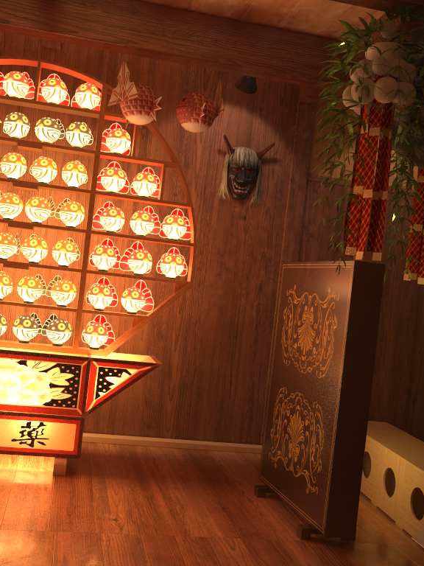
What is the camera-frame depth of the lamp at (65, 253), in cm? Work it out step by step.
Opposite edges: (54, 259), (76, 244)
Real size across the view ≈ 15.0 cm
Size in pixels = √((76 - 54)² + (259 - 244)²) = 27 px
Focal length ≈ 650 px
Distance from the camera = focal length × real size / size in pixels = 650 × 15.0 / 27 = 361.1 cm
